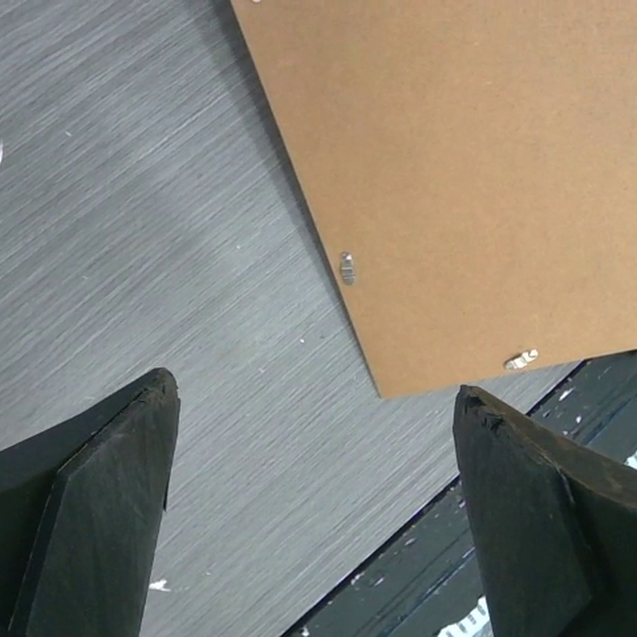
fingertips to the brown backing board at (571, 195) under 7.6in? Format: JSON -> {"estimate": false}
